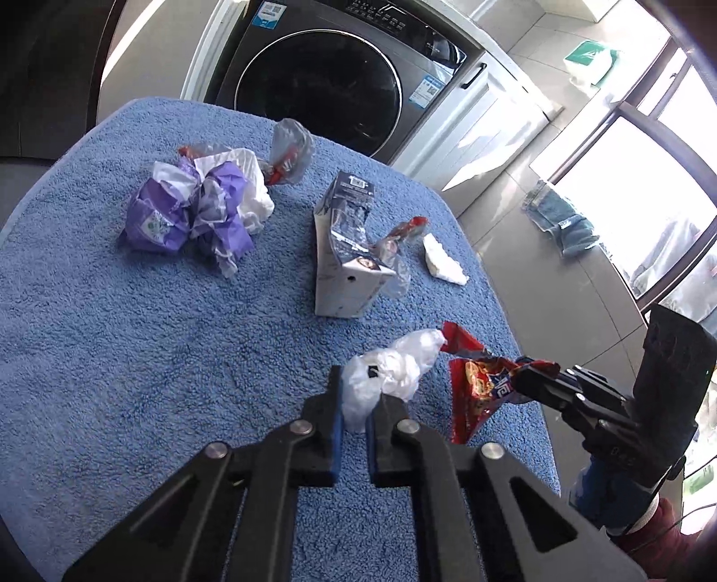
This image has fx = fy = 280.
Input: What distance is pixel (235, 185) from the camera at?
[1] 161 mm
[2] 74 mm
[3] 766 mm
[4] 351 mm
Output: [1] 161 mm
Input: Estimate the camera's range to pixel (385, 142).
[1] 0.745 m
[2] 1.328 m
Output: [1] 0.745 m
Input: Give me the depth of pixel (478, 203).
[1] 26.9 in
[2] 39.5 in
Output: [2] 39.5 in
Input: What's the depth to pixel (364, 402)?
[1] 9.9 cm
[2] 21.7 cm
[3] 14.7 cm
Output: [1] 9.9 cm
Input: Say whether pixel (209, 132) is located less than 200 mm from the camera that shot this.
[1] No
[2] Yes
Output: [1] No
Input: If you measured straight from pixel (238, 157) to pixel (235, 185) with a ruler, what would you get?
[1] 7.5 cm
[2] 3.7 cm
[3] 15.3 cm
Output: [2] 3.7 cm
